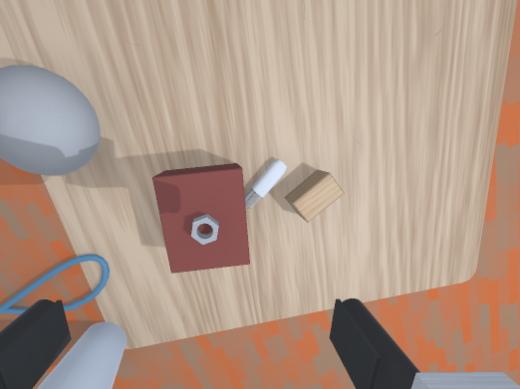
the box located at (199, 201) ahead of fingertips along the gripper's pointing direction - 111mm
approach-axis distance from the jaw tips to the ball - 91mm
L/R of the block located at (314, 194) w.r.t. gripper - right
